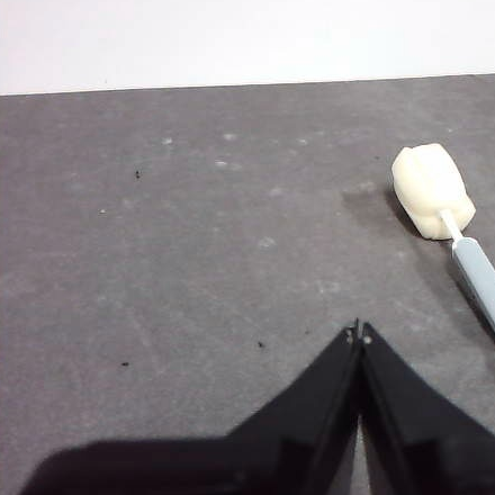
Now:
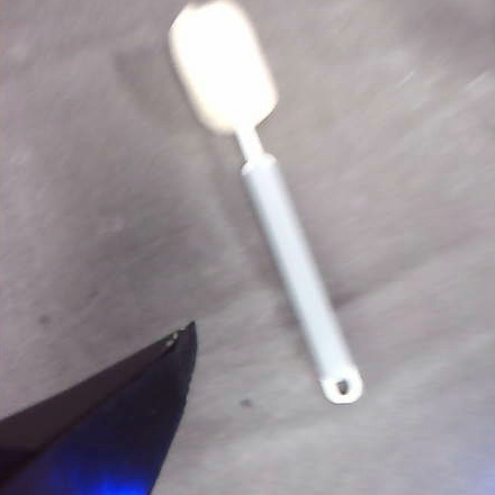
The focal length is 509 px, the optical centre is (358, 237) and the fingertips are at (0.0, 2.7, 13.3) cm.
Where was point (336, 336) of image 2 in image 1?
out of view
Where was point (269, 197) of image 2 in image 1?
[474, 263]
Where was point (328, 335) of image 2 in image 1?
out of view
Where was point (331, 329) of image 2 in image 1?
out of view
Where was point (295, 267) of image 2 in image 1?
out of view
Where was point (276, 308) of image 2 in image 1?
[487, 365]
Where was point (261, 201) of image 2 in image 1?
[467, 267]
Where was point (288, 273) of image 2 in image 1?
out of view
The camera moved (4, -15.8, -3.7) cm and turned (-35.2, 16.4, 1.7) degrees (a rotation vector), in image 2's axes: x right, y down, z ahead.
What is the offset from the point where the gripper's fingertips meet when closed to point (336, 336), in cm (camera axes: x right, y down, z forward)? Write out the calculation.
In image 1: out of view, so can't triangulate
Estimated depth ≈ 31.8 cm
Right of the camera = (x − centre x) × depth ÷ focal length = (336 − 358) × 31.8 ÷ 509 = -1.4 cm
Down from the camera = (y − centre y) × depth ÷ focal length = (336 − 237) × 31.8 ÷ 509 = 6.2 cm
Offset = (right, down, depth) − fingertips = (-1.4, 6.2, 31.8) − (0.0, 2.7, 13.3) = (-1.4, 3.5, 18.5) cm
Between the fingers? no
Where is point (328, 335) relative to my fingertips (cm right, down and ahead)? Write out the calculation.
In image 1: out of view, so can't triangulate
Estimated depth ≈ 31.6 cm
Right of the camera = (x − centre x) × depth ÷ focal length = (328 − 358) × 31.6 ÷ 509 = -1.9 cm
Down from the camera = (y − centre y) × depth ÷ focal length = (335 − 237) × 31.6 ÷ 509 = 6.1 cm
Offset = (right, down, depth) − fingertips = (-1.9, 6.1, 31.6) − (0.0, 2.7, 13.3) = (-1.9, 3.4, 18.3) cm
Between the fingers? no
